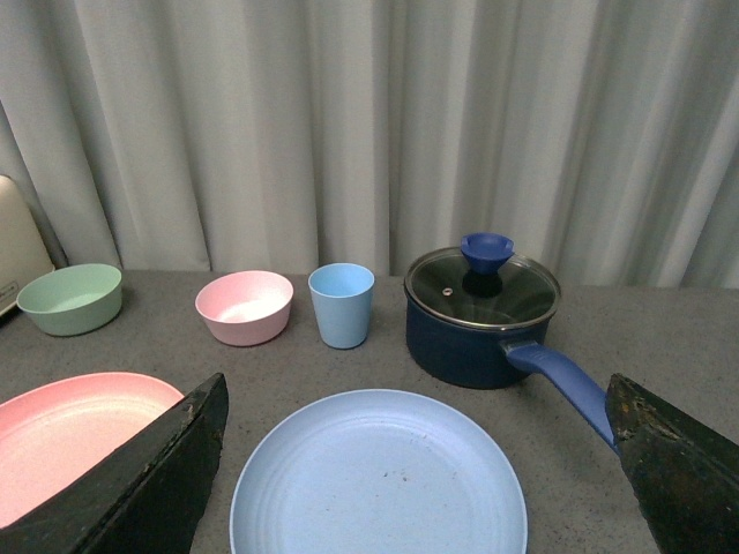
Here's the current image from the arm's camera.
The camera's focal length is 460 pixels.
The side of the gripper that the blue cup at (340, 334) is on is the left.
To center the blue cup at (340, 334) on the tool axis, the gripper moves 4.5 cm to the left and 25.7 cm down.
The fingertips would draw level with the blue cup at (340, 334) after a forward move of 36.6 cm.
